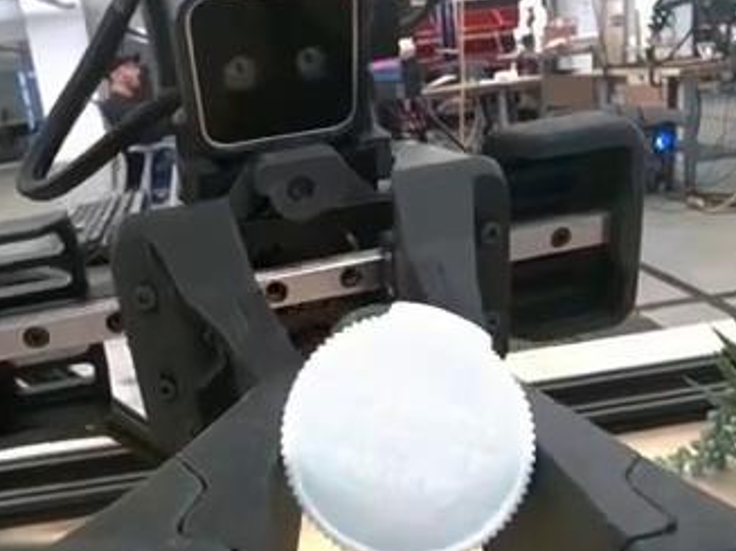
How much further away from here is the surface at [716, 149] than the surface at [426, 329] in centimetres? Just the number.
461.1

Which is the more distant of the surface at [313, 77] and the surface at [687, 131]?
surface at [687, 131]

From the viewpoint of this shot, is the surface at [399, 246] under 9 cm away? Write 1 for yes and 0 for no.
0

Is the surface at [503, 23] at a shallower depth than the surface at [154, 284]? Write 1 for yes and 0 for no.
0

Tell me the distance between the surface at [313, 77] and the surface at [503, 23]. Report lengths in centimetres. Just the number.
487.1

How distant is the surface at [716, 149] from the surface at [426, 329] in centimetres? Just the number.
514.9

